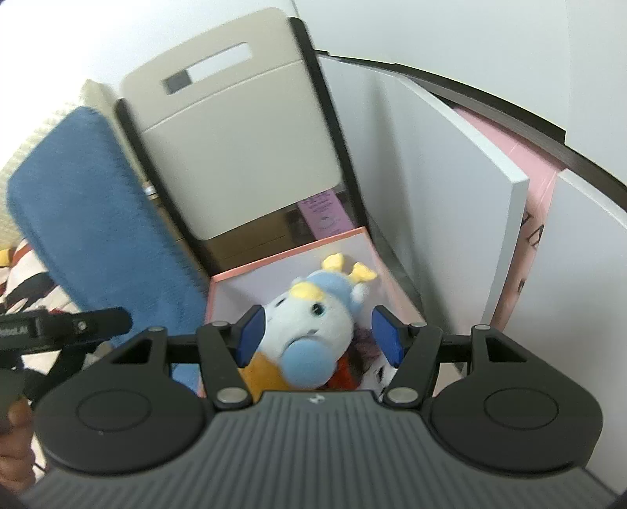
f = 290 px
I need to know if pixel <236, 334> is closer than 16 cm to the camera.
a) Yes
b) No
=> a
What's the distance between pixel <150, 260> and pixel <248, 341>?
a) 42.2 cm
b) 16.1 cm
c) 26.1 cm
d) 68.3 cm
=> a
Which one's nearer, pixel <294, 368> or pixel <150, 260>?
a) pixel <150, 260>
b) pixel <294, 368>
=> b
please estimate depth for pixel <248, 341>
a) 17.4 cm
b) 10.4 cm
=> b
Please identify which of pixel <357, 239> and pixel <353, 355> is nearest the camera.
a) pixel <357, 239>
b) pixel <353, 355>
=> b
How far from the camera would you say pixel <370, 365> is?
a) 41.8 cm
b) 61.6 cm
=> a
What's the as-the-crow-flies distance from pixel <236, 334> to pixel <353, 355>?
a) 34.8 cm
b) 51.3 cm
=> a
